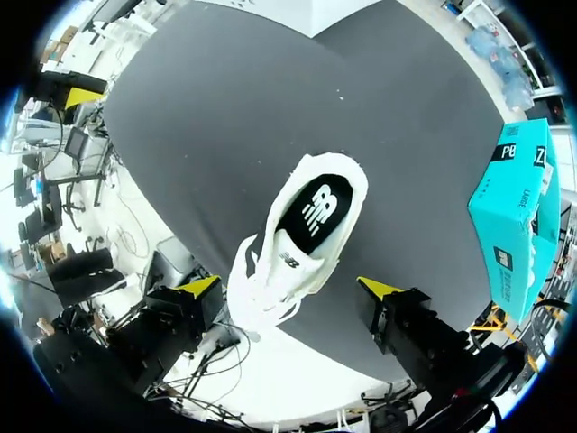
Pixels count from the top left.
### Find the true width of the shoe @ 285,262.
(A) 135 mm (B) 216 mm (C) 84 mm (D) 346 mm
(C)

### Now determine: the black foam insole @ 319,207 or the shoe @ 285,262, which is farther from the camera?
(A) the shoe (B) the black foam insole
(B)

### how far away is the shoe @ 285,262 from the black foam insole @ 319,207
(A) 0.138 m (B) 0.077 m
(B)

